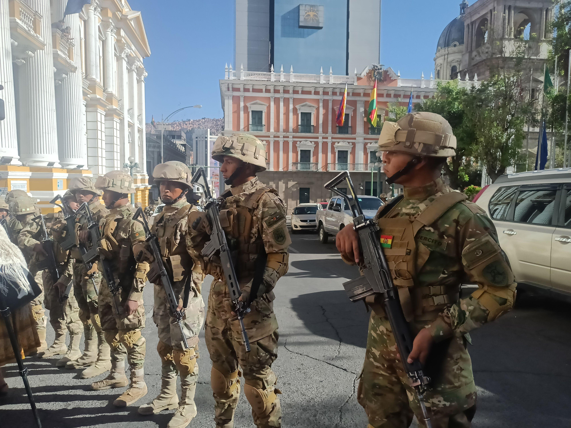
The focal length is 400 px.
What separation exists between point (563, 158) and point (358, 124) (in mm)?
19776

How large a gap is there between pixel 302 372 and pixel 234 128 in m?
33.6

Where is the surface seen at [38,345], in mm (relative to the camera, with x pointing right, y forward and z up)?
(-1733, 2781, -923)

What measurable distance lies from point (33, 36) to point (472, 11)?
45.1 meters

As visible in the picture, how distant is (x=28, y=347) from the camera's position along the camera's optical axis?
2.72 m

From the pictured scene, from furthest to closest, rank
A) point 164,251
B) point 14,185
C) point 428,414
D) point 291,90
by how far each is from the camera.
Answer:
1. point 291,90
2. point 14,185
3. point 164,251
4. point 428,414

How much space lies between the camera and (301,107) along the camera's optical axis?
121ft

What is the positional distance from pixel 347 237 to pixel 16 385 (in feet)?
11.8

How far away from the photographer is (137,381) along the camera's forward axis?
3.44 meters

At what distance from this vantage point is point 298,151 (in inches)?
1469

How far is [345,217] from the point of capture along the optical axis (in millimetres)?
11906

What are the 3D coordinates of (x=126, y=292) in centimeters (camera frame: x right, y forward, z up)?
(-143, 355, -70)

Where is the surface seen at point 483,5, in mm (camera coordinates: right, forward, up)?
(20475, 41031, 21596)

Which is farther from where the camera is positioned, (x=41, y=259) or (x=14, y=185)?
(x=14, y=185)

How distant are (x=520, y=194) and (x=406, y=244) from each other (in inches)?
186

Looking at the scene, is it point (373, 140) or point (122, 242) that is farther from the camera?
point (373, 140)

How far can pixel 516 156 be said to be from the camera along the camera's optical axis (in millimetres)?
19938

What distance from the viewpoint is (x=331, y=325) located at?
524 cm

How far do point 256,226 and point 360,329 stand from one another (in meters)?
3.07

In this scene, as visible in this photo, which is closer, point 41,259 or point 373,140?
point 41,259

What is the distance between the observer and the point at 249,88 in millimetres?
35812

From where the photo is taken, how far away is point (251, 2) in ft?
197

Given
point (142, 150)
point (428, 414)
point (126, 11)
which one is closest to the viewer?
point (428, 414)
